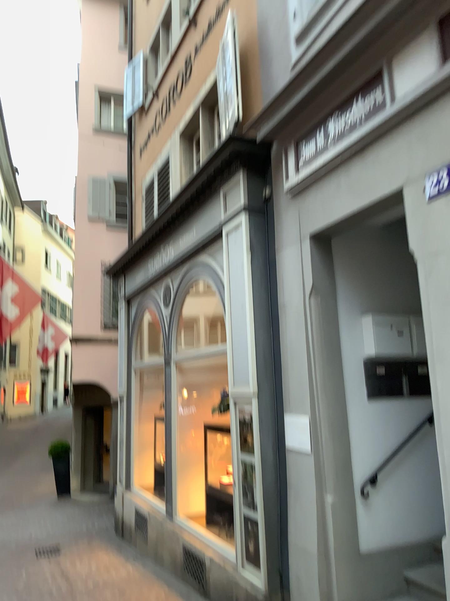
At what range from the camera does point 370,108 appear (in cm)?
330

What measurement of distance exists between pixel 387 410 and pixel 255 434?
1.15 metres

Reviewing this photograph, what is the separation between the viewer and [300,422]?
400 centimetres

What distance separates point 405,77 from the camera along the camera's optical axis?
117 inches

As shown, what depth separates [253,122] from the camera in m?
4.28

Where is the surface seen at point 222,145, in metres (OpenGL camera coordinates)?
(-0.01, 1.41, -4.72)

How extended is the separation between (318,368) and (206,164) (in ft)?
7.56

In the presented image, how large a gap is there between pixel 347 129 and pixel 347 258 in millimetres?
1119

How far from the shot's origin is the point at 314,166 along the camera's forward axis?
3898 millimetres

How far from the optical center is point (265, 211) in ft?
15.7

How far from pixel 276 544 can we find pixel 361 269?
2.38 m

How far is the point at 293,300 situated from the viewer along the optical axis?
13.7 ft

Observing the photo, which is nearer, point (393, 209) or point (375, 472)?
point (393, 209)

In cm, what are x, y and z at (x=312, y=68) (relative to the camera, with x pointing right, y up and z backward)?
(62, 160, -354)

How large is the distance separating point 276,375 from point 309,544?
138 centimetres

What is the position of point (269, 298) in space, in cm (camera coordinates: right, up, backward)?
(42, -4, -460)

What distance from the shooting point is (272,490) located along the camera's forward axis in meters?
4.18

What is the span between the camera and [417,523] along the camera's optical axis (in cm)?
399

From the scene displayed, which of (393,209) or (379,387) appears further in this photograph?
(379,387)

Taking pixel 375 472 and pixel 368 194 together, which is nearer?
pixel 368 194

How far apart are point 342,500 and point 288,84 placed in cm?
317
